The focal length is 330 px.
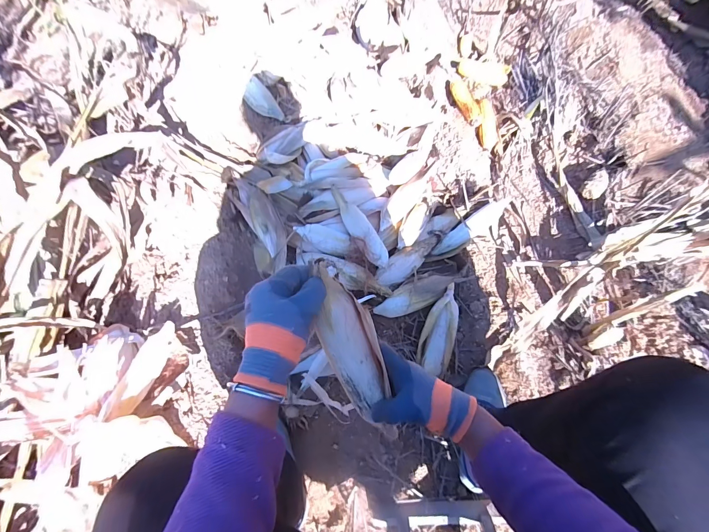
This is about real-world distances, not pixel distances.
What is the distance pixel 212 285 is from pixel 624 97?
1156 millimetres

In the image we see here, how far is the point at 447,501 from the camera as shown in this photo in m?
0.67

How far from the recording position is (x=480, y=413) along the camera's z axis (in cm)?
38.9

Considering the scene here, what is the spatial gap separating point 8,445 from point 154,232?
54.0 centimetres

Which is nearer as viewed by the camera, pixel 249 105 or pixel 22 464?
pixel 22 464

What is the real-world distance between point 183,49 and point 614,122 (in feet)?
4.59

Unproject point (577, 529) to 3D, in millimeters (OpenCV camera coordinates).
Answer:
(212, 250, 310)

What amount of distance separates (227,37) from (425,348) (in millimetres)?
1187

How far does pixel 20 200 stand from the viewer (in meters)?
0.76

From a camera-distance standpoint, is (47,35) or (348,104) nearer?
(348,104)

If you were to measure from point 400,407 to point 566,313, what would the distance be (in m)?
0.56

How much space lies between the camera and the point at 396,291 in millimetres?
791

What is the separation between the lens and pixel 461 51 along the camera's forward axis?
44.67 inches

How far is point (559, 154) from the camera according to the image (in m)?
0.91

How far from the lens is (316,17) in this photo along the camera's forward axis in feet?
3.93

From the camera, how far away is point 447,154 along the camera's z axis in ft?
3.08

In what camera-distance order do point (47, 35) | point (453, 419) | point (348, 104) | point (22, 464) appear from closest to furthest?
point (453, 419), point (22, 464), point (348, 104), point (47, 35)

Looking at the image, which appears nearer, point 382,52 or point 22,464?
point 22,464

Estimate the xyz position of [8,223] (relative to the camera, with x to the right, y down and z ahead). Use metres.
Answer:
(-0.834, -0.102, 0.786)

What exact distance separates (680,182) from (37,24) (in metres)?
2.40

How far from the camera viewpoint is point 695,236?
74.7cm

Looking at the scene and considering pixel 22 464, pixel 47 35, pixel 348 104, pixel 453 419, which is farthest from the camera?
pixel 47 35

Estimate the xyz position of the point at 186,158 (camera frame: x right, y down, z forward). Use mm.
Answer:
(-460, -295, 894)
